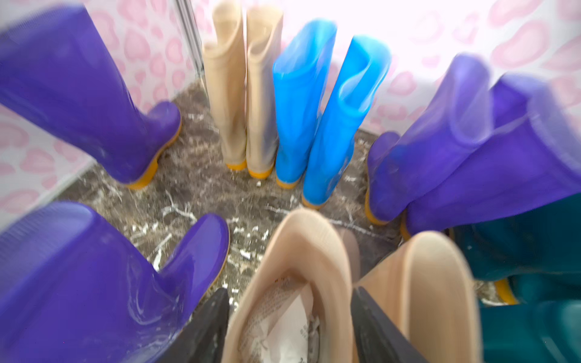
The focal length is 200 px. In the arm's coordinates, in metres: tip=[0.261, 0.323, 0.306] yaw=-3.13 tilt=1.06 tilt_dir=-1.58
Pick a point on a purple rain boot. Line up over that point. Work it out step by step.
Purple rain boot: pixel (63, 87)
Where the gripper would land: (282, 321)
Error right in the image: about -0.309 m
Error up in the image: about 0.244 m
Image right, in the arm's axes = (cos(yaw), sin(yaw)) = (cos(-3.13), sin(-3.13)) = (-1.000, -0.012)
Image up, in the arm's axes = (-sin(yaw), cos(yaw)) = (0.012, -1.000)
Move = error right * image right + error up * image up = -0.309 * (-1.000, -0.012) + 0.244 * (0.012, -1.000) = (0.312, -0.240) m
Goal = tip + move = (0.261, 0.323) + (0.312, -0.240) = (0.573, 0.083) m
Length of the move = sqrt(0.312^2 + (-0.240)^2) = 0.394 m
Lined up before moving (within 0.02 m)? 0.394 >= 0.02, so no
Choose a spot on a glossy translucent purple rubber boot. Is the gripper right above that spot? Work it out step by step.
Glossy translucent purple rubber boot: pixel (408, 167)
Where the gripper would land: (282, 321)
Error right in the image: about 0.178 m
Error up in the image: about 0.173 m
Image right, in the arm's axes = (cos(yaw), sin(yaw)) = (cos(-3.13), sin(-3.13)) = (-1.000, -0.012)
Image up, in the arm's axes = (-sin(yaw), cos(yaw)) = (0.012, -1.000)
Move = error right * image right + error up * image up = 0.178 * (-1.000, -0.012) + 0.173 * (0.012, -1.000) = (-0.176, -0.175) m
Goal = tip + move = (0.261, 0.323) + (-0.176, -0.175) = (0.085, 0.148) m
Length of the move = sqrt((-0.176)^2 + (-0.175)^2) = 0.248 m
Lined up (within 0.02 m)? 0.248 >= 0.02, so no
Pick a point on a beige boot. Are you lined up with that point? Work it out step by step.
Beige boot: pixel (224, 64)
Where the gripper would land: (282, 321)
Error right in the image: about -0.084 m
Error up in the image: about 0.258 m
Image right, in the arm's axes = (cos(yaw), sin(yaw)) = (cos(-3.13), sin(-3.13)) = (-1.000, -0.012)
Image up, in the arm's axes = (-sin(yaw), cos(yaw)) = (0.012, -1.000)
Move = error right * image right + error up * image up = -0.084 * (-1.000, -0.012) + 0.258 * (0.012, -1.000) = (0.087, -0.257) m
Goal = tip + move = (0.261, 0.323) + (0.087, -0.257) = (0.348, 0.066) m
Length of the move = sqrt(0.087^2 + (-0.257)^2) = 0.271 m
Lined up (within 0.02 m)? 0.271 >= 0.02, so no
